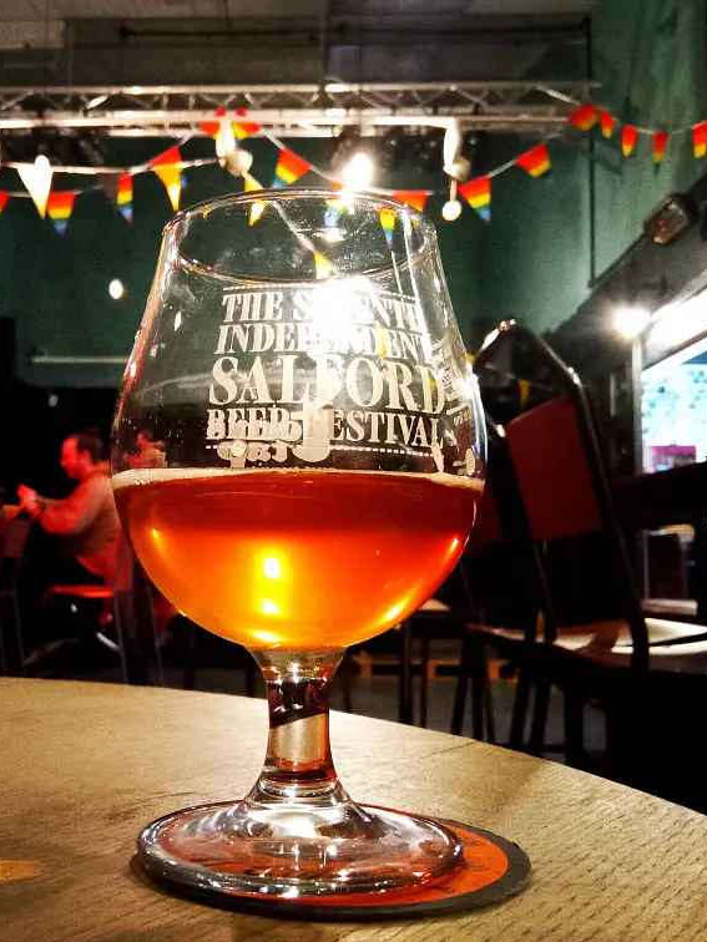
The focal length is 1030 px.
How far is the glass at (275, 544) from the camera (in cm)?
24.9
